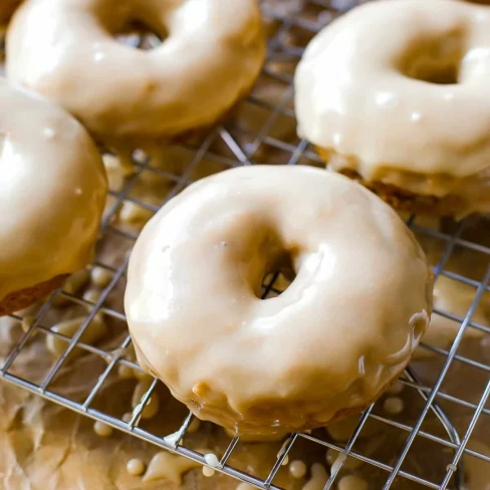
For the glazed donut at (290, 328), is its width over 64 millimetres?
Yes
What's the camera's distance to the glazed donut at (290, 328)?
290 millimetres
